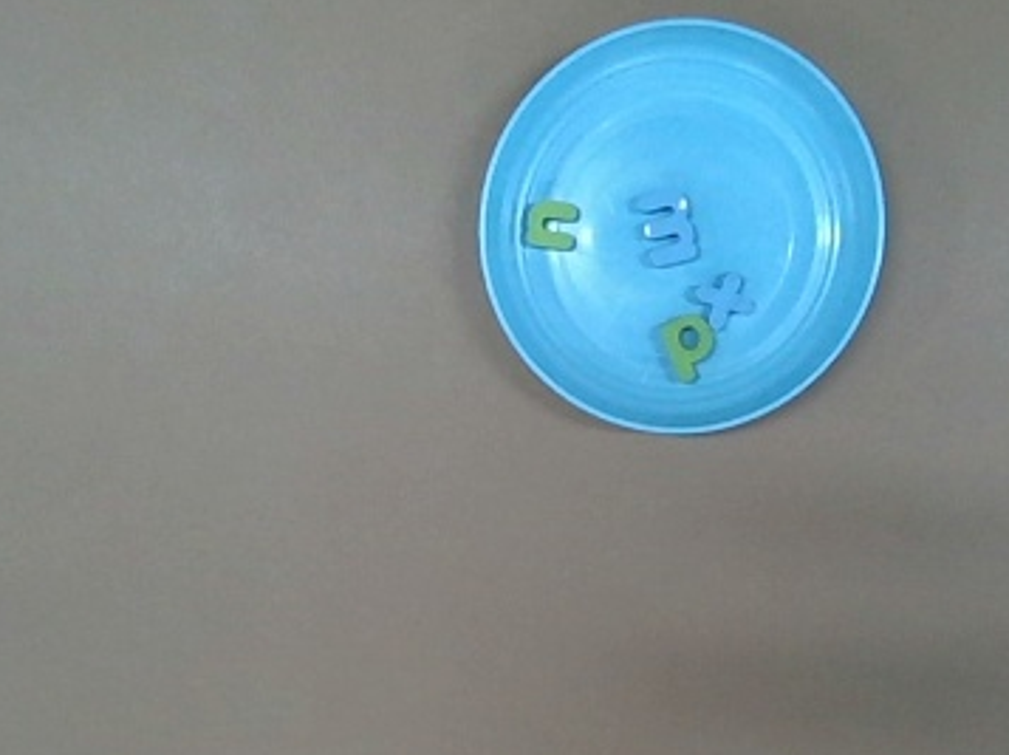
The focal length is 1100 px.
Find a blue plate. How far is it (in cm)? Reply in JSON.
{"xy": [685, 224], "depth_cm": 55.6}
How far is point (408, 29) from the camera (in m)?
0.55
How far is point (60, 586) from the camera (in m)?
0.61
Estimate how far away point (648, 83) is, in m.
0.54
